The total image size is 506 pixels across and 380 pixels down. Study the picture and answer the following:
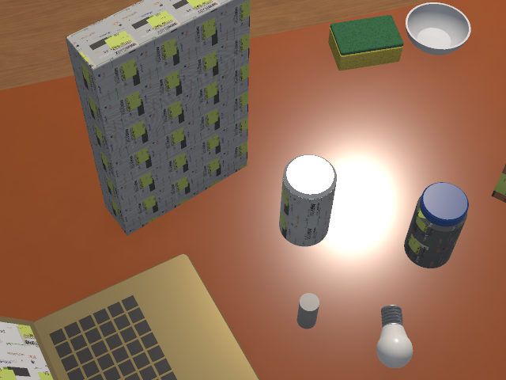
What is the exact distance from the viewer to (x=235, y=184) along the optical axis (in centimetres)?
116.4

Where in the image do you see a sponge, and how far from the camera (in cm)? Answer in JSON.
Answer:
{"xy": [365, 42], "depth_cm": 126.3}

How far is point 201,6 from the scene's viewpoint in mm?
898

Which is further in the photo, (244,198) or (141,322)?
(244,198)

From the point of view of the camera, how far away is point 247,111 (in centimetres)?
108.0

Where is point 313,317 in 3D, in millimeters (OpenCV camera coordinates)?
(73, 155, 1022)

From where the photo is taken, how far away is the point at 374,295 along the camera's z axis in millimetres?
1072

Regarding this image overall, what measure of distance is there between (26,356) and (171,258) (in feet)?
0.721

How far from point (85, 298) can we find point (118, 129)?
0.780ft

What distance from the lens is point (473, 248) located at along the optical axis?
1.113m

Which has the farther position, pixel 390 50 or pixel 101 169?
pixel 390 50

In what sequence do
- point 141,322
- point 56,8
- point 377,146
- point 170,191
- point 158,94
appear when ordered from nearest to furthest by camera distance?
point 158,94 < point 141,322 < point 170,191 < point 377,146 < point 56,8

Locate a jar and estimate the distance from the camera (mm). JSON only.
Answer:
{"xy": [436, 225], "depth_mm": 1012}

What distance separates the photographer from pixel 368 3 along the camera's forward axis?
2386 mm

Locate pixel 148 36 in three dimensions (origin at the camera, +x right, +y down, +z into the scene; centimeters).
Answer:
(-10.8, -15.8, 87.2)

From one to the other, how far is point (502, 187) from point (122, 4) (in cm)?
151.2

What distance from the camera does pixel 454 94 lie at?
126.2 cm

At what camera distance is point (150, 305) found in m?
1.046

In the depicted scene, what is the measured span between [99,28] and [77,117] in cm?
36.5
